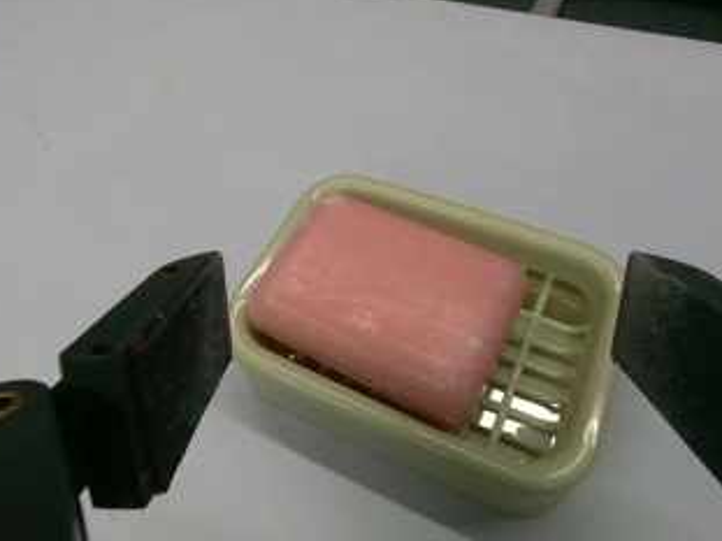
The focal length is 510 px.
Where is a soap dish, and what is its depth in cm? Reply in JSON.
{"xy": [518, 456], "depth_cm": 14.2}
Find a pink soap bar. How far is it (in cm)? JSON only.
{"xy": [381, 296], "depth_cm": 15.2}
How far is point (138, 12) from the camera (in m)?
0.330
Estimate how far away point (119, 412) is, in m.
0.064
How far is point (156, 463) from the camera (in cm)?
6.9
